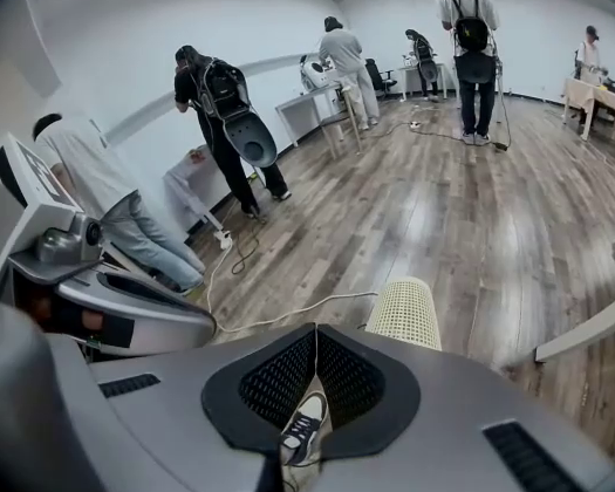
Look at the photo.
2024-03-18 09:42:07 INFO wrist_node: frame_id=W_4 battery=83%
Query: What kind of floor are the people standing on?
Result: They are standing on a wood-look plank floor in grey-brown tones.
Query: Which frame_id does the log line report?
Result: W_4
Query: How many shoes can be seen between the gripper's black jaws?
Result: One
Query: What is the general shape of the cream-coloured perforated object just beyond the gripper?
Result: Roughly cylindrical
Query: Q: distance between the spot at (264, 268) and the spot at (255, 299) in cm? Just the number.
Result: 20.8
